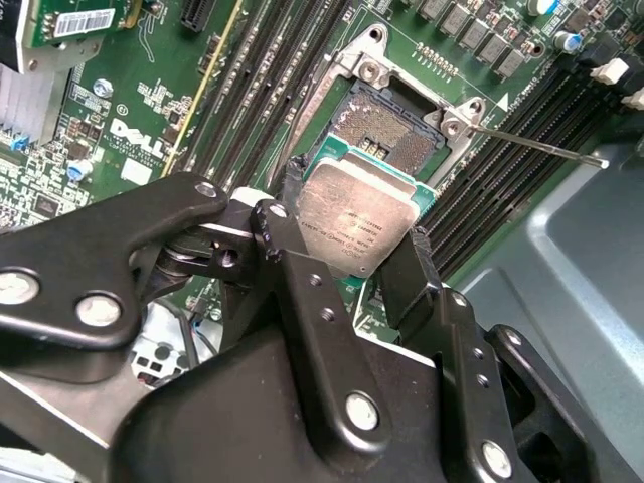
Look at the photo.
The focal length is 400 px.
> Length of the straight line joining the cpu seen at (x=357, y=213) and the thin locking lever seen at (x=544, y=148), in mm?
Approximately 70 mm.
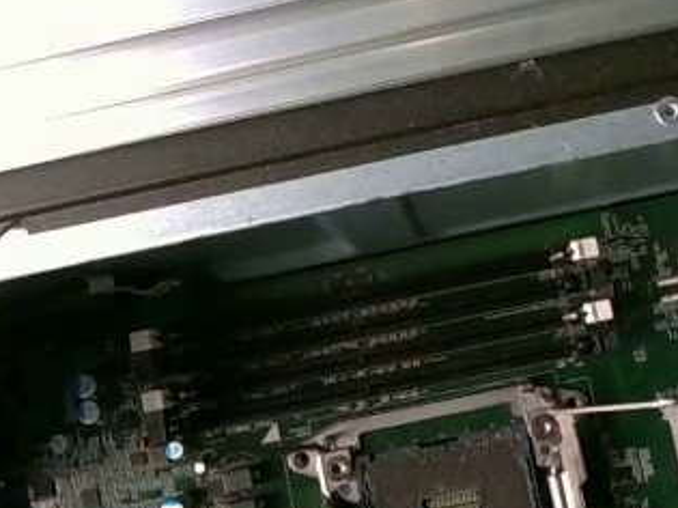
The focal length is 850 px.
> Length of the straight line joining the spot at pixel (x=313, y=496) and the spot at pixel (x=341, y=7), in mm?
Approximately 181 mm.
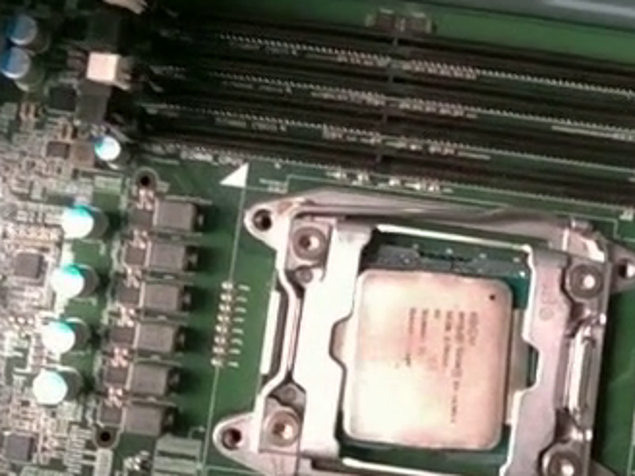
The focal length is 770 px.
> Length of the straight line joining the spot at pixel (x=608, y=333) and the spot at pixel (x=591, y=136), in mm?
Approximately 51 mm.
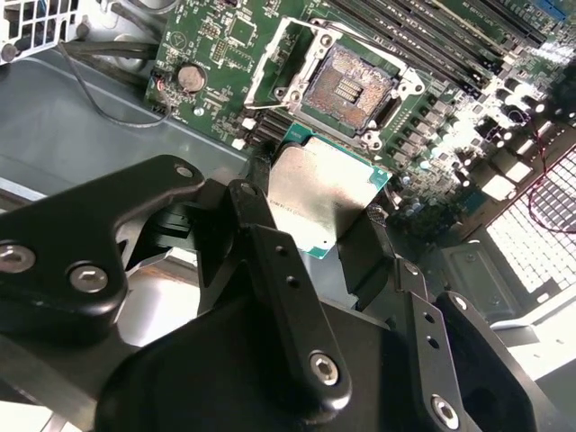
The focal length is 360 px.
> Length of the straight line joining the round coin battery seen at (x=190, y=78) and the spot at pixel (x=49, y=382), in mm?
Approximately 259 mm.
